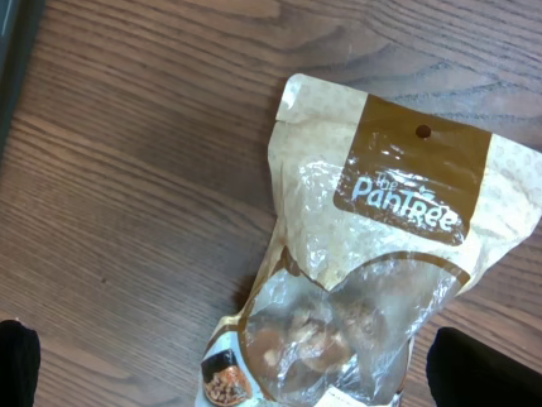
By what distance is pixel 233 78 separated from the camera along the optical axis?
0.840 feet

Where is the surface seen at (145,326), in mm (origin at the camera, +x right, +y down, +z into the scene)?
(-94, 92, 298)

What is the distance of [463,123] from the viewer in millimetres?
249

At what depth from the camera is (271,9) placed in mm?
246

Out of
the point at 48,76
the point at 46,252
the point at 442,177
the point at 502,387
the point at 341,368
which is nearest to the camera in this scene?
the point at 502,387

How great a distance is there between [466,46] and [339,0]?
0.249ft

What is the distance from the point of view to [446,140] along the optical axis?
22.1 centimetres

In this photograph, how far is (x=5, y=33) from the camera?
218 mm

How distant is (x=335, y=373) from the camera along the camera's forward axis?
24.0 cm

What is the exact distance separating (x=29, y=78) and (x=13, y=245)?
127mm

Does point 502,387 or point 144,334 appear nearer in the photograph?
point 502,387

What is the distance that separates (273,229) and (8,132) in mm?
203

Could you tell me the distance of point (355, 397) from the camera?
0.783ft

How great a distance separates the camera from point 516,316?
0.880 feet

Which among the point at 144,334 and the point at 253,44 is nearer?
the point at 253,44

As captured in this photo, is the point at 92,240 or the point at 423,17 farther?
the point at 92,240

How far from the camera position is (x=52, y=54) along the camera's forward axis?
26.4 cm

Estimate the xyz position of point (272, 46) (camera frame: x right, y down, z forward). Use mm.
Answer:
(0, -96, 250)

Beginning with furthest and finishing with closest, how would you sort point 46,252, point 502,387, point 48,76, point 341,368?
point 46,252 → point 48,76 → point 341,368 → point 502,387

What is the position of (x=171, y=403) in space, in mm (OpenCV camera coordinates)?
(-77, 155, 310)

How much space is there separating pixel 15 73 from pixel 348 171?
9.00 inches

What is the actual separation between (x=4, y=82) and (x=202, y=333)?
0.720ft

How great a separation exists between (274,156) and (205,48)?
8.6cm
